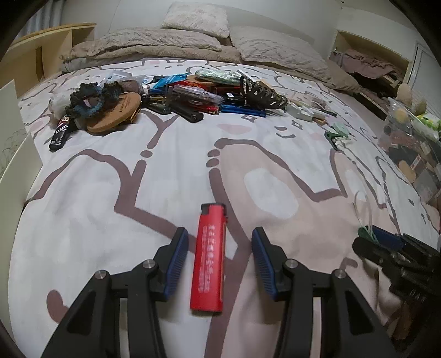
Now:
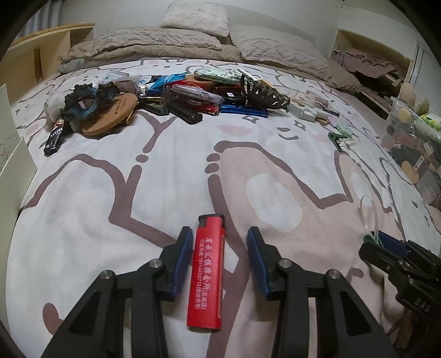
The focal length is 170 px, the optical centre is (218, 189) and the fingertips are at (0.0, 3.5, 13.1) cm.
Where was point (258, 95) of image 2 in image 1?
[256, 96]
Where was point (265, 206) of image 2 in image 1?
[262, 197]
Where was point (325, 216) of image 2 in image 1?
[319, 208]
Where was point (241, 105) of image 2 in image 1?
[241, 105]
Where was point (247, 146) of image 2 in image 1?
[245, 144]
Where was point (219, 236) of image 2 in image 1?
[221, 223]
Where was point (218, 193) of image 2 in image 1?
[219, 185]
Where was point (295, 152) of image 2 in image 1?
[291, 150]
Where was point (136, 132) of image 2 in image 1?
[139, 130]
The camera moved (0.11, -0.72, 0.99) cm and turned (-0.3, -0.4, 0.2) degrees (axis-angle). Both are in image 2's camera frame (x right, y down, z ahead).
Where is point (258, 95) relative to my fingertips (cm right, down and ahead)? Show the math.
Same point in image 1: (256, 96)
Lens distortion: too large to triangulate
Depth ≈ 25.6 cm
Right of the camera ≈ 6.8 cm
Down from the camera ≈ -16.1 cm
Offset = (right, down, depth) - fingertips = (6.8, -16.1, 25.6) - (0.0, 3.5, 13.1) = (6.8, -19.6, 12.5) cm
Between the fingers? no
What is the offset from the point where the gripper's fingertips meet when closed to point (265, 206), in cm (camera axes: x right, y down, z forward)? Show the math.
Same point in image 1: (262, 197)
Lens distortion: small
With the camera's turn undone = (262, 197) rotated by (0.3, 0.4, -0.2) degrees = (263, 196)
Disparity in y = 196 - 206 = -10 px
Pixels from centre = 196 - 189 = 7 px
Depth = (focal length × move down - pixels from centre × move ahead) / disparity = (170 × (-0.72) - 7 × 0.99) / (-10) = (-122.4 - 6.93) / (-10) = -129.33 / (-10) = 12.9 cm
Right of the camera = (x - centre x) × depth / focal length = (265 - 218) × 12.9 / 170 = 3.6 cm
Down from the camera = (y - centre y) × depth / focal length = (206 - 189) × 12.9 / 170 = 1.3 cm
Offset = (right, down, depth) - fingertips = (3.6, 1.3, 12.9) - (0.0, 3.5, 13.1) = (3.6, -2.2, -0.2) cm
Between the fingers? no
